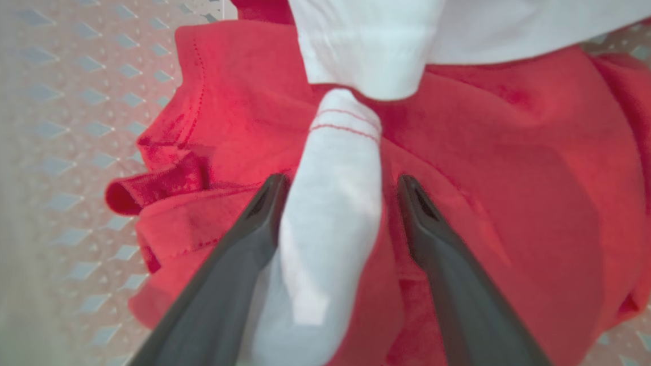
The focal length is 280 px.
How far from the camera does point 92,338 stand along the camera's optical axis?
9.4 centimetres

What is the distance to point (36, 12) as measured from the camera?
3.23 inches

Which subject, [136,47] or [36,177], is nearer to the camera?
[36,177]

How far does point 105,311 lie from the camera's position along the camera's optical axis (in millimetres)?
99

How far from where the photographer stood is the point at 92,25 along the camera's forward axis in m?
0.097

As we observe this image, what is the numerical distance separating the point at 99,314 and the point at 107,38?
0.101 metres

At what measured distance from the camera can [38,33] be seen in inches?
3.27

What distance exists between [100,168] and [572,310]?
180 millimetres

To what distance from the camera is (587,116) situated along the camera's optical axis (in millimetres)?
91

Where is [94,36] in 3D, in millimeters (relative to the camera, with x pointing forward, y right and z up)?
(98, -85, 54)

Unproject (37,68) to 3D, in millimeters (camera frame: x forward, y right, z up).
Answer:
(84, -91, 36)

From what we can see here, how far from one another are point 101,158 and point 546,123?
6.36 inches

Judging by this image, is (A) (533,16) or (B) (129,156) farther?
(B) (129,156)

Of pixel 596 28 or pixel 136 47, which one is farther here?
pixel 136 47

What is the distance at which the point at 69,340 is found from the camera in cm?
8.8

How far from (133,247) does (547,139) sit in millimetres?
161

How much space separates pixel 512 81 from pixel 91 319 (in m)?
0.170

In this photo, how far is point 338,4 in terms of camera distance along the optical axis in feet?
0.244

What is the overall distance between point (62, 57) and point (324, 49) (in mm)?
89

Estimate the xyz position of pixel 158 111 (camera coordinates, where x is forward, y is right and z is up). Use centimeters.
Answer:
(12.3, -7.4, 3.2)

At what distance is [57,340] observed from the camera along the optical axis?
0.281 ft
